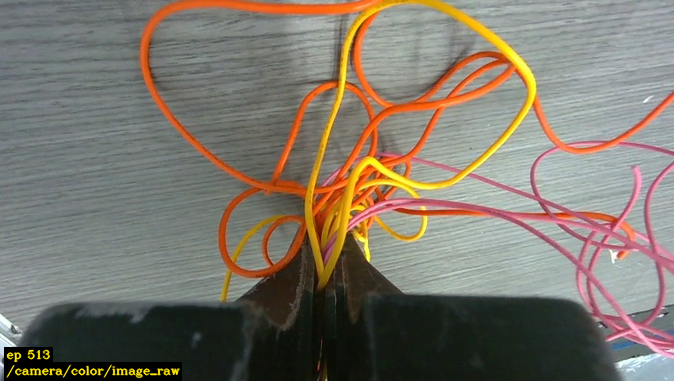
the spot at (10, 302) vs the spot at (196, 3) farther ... spot at (10, 302)
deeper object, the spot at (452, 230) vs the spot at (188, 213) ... spot at (452, 230)
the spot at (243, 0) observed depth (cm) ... 9.5
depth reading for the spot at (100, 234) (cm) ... 13.7
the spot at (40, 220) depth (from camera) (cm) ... 12.7
